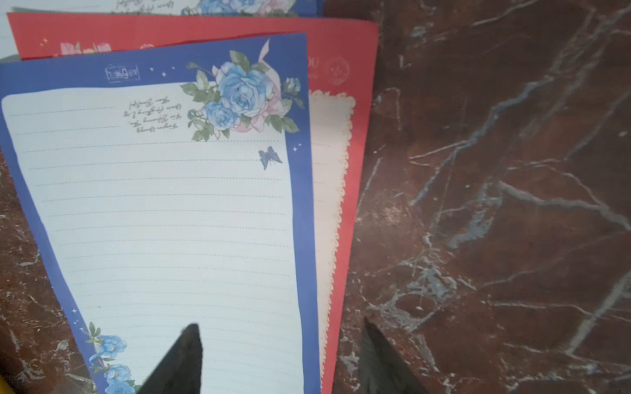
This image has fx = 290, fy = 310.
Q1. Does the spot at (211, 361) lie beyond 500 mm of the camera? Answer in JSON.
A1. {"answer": false}

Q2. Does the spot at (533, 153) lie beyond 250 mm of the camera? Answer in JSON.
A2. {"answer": false}

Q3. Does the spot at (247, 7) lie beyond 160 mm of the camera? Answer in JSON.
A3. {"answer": false}

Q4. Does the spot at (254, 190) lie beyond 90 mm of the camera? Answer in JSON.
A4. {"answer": true}

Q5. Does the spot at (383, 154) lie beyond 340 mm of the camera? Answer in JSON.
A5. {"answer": false}

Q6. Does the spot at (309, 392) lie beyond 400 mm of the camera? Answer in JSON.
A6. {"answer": false}

